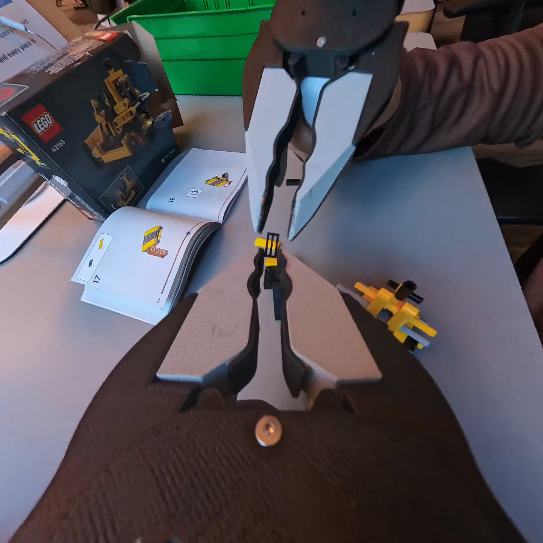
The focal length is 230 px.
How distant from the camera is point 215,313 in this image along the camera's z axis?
0.280 feet

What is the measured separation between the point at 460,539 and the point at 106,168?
1.030 ft

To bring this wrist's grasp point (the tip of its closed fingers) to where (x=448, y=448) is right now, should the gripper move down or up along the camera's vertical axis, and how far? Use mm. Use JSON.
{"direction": "down", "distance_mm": 54}

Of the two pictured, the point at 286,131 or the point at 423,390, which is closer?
the point at 423,390

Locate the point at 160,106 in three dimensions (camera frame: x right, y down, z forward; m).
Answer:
(-0.128, -0.191, 0.264)

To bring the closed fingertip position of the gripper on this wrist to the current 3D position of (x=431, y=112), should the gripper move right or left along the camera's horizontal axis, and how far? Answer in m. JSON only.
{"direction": "right", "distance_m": 0.162}

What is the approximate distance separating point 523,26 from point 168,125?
3.171 feet

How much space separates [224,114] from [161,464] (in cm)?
43.2

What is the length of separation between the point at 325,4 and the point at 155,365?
205 millimetres

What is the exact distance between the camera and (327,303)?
0.090m

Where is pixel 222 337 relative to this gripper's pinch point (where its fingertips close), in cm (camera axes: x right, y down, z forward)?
(-1.6, 3.7, -7.6)

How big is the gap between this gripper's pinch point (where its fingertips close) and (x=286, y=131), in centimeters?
7.5

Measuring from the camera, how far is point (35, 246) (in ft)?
0.861

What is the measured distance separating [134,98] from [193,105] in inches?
7.13

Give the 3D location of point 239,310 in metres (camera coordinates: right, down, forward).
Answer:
(-0.012, 0.015, 0.087)

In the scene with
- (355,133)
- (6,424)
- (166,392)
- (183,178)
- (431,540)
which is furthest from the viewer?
(183,178)

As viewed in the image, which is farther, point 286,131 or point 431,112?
point 431,112

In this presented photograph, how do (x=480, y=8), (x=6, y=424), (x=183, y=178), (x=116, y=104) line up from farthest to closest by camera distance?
(x=480, y=8), (x=183, y=178), (x=116, y=104), (x=6, y=424)

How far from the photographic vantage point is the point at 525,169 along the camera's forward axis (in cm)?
28.7

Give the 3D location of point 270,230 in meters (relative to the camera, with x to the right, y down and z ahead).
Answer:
(-0.001, -0.042, 0.235)

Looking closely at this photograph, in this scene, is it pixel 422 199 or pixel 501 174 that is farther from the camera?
pixel 501 174

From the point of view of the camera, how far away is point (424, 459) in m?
0.046

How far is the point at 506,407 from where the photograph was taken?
0.142 m

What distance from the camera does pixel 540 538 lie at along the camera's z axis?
0.115 m

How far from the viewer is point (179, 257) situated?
0.194 m

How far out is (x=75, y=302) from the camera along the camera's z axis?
0.218 meters

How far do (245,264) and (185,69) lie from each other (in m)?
0.435
